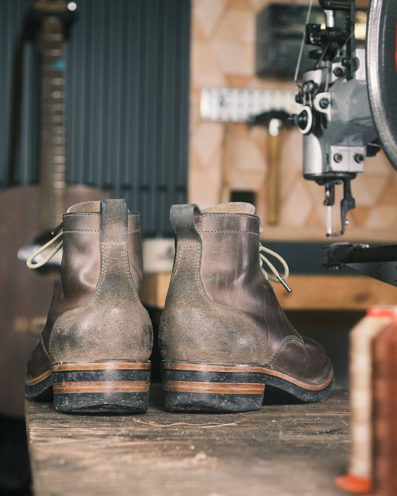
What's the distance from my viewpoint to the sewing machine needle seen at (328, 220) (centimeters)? Maybe 103.5 centimeters.
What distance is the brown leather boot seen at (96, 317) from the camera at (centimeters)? Its depth is about 72.5 centimeters.
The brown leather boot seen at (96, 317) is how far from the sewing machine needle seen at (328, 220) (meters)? Approximately 0.388 meters.
